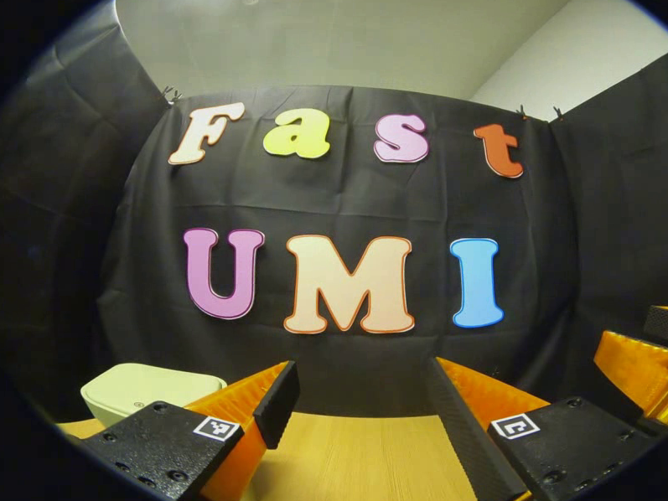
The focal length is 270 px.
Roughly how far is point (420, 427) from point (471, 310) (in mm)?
409

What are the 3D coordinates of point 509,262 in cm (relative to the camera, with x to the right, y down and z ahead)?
(50.5, 4.4, 65.7)

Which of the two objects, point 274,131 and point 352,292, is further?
point 274,131

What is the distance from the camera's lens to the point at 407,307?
0.660 metres

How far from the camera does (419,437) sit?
509mm

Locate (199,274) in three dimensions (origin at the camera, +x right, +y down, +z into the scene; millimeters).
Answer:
(-405, 83, 733)

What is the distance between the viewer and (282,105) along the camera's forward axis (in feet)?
2.748

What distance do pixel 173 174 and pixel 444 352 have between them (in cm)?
108.3

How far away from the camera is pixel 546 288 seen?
573 millimetres

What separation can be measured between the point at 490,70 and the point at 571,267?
5.160 ft

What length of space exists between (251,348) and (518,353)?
754 millimetres

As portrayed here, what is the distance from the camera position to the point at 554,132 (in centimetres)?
64.2

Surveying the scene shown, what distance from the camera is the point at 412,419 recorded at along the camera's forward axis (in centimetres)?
61.1

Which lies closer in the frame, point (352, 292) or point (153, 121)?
point (352, 292)

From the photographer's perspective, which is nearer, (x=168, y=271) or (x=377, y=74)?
(x=168, y=271)

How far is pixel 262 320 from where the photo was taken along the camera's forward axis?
69.5 cm

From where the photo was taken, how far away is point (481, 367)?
60.4 centimetres
